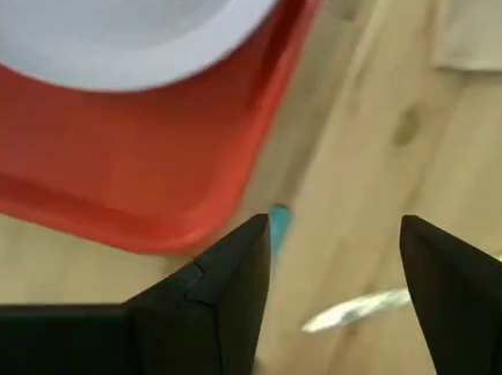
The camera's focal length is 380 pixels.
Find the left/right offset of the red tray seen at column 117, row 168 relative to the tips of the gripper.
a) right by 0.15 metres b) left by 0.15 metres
b)
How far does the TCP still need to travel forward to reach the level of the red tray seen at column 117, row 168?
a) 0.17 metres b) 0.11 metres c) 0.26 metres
a)
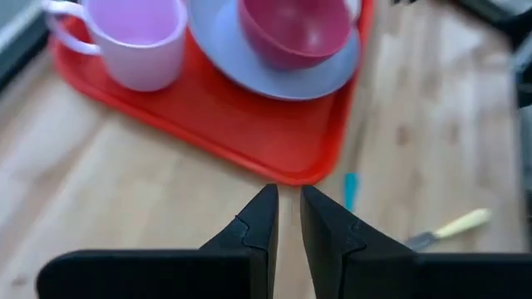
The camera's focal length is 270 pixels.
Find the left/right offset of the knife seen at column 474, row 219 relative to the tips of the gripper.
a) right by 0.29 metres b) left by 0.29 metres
a)
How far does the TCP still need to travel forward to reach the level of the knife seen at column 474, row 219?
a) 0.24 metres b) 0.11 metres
a)
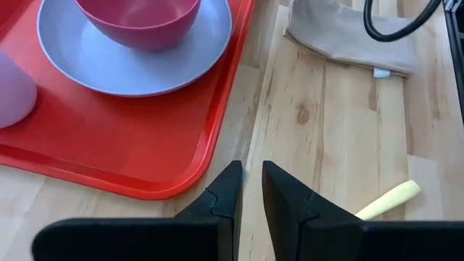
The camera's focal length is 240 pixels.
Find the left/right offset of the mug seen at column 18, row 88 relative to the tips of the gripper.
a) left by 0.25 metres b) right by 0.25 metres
a)
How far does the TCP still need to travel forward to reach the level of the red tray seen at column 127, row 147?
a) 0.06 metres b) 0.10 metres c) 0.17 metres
c)
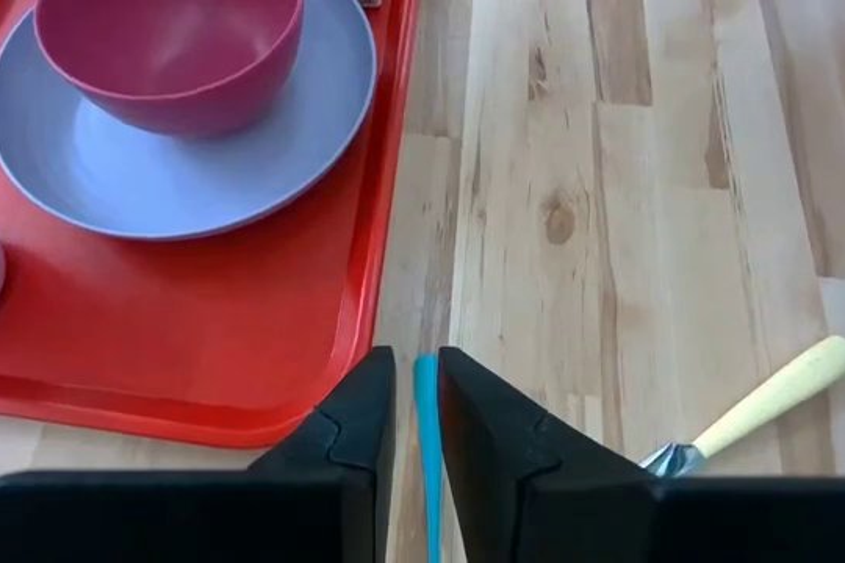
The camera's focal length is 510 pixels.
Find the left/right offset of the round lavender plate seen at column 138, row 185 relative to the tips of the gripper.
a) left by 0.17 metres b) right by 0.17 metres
a)
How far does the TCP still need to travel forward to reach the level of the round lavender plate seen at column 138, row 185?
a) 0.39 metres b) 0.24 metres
b)
